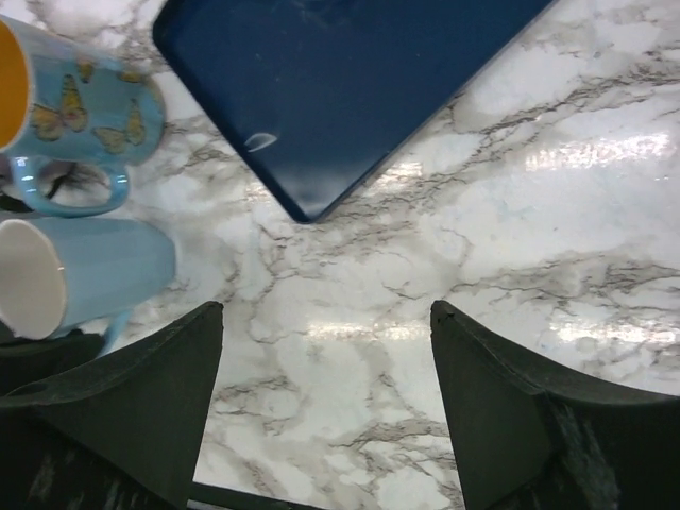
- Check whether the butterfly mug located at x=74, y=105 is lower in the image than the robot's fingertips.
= No
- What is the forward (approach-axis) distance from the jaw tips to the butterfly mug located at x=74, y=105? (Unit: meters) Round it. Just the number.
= 0.18
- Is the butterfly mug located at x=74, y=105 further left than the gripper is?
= Yes
